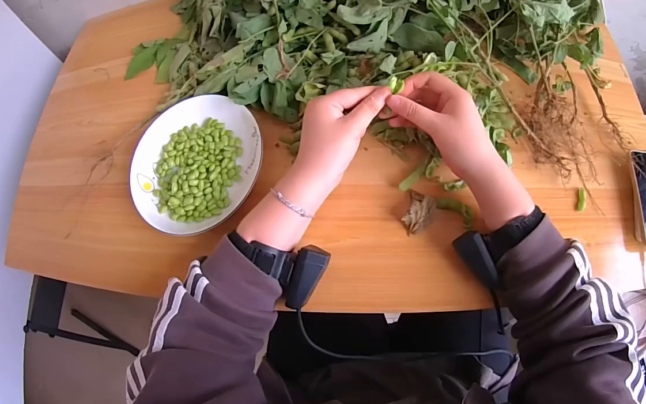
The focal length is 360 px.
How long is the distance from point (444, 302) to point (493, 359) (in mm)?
195

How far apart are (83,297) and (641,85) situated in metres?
2.160

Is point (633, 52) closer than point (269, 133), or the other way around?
point (269, 133)

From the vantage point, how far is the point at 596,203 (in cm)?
39.0

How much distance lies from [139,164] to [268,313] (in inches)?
11.18

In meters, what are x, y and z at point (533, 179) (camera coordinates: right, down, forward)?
(0.283, -0.031, 0.418)

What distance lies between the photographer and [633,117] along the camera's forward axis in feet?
1.377

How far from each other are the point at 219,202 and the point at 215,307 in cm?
14.7

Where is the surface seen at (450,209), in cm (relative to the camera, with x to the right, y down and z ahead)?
(15.4, 0.9, 40.8)

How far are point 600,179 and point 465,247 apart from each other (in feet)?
0.841

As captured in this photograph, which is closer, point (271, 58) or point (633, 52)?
point (271, 58)

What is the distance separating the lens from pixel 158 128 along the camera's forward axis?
0.478 m

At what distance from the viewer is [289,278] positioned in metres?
0.373

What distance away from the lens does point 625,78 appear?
0.448 m

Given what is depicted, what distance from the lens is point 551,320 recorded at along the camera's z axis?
0.297 metres

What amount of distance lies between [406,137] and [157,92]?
0.415 m

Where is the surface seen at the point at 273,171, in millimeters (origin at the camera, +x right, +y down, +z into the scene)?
(-66, -40, 467)

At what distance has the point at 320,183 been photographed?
364 millimetres

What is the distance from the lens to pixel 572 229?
387mm

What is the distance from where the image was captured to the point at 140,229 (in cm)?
44.9

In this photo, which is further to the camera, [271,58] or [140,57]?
[140,57]
